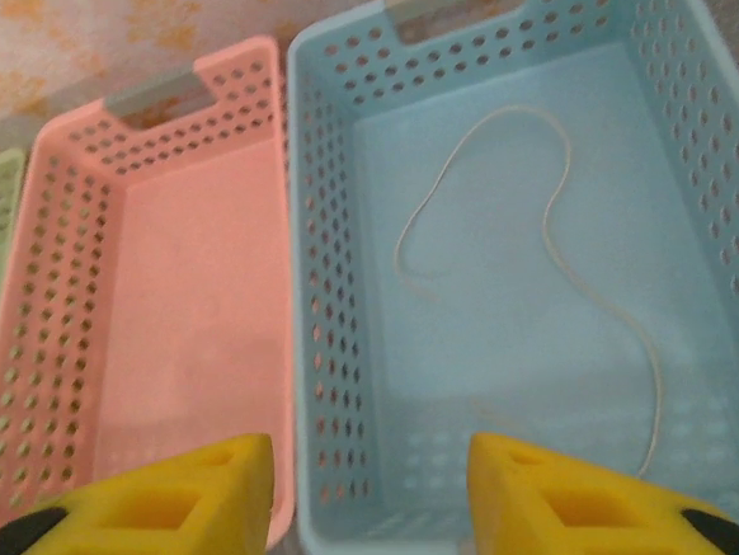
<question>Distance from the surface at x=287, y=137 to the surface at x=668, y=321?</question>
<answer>It's about 0.229 m.</answer>
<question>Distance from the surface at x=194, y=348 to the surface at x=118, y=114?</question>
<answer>It's about 0.182 m.</answer>
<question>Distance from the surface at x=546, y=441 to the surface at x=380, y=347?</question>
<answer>It's about 0.107 m.</answer>
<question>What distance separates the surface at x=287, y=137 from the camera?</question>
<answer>Its depth is about 0.286 m.</answer>
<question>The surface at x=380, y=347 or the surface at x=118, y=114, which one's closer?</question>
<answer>That would be the surface at x=380, y=347.</answer>
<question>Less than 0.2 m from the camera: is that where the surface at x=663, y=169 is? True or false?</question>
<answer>False</answer>
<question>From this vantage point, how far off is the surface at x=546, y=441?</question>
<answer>Depth: 0.258 m.</answer>
